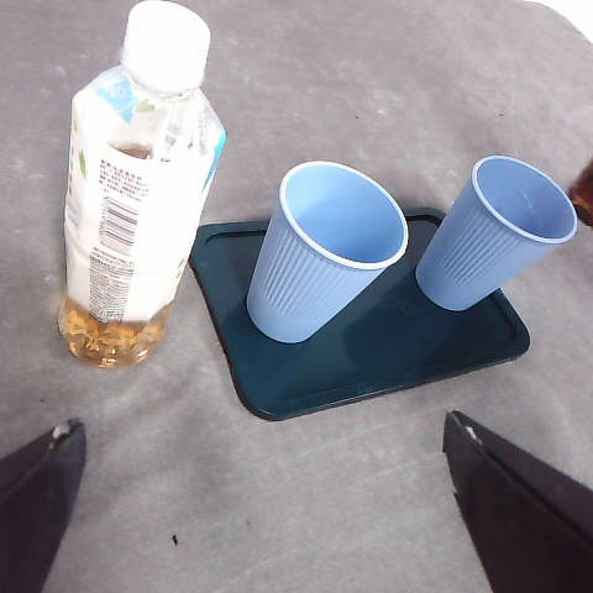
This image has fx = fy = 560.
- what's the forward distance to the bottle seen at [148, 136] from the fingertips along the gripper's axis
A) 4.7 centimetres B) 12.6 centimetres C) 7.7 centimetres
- B
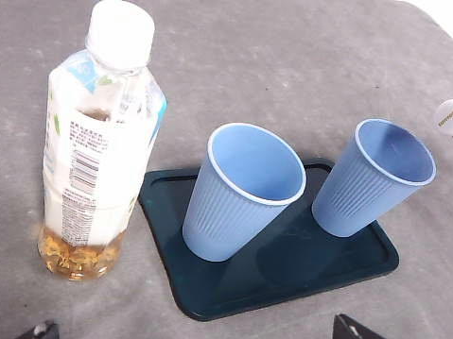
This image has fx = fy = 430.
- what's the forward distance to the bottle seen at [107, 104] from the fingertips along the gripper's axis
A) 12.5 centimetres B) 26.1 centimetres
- A
